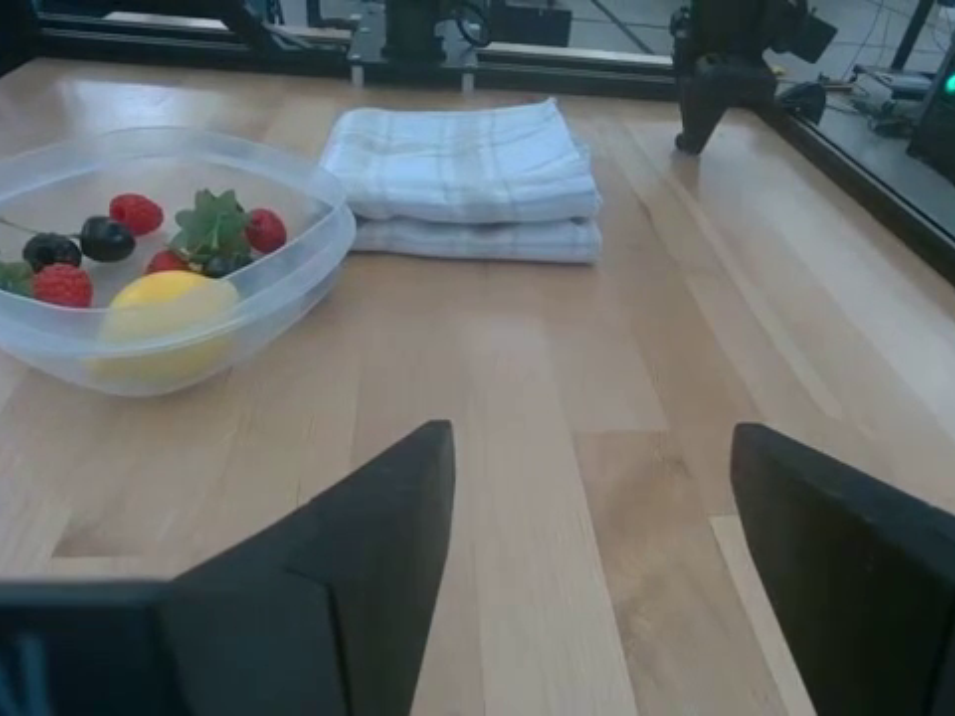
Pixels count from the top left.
Must the end effector translate rightward to align with the container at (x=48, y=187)?
nope
Please report the distance between the fingertips and the white-and-grey checked cloth at (x=454, y=168). (in cm) Just the number.
31.6
How far is the lemon at (x=140, y=319) beyond where the jaws currently end, along the gripper axis? (in cm) Just the number.
13.3
What is the vertical displacement of the container from the gripper axis in the gripper's frame? (in cm)
up by 2.0
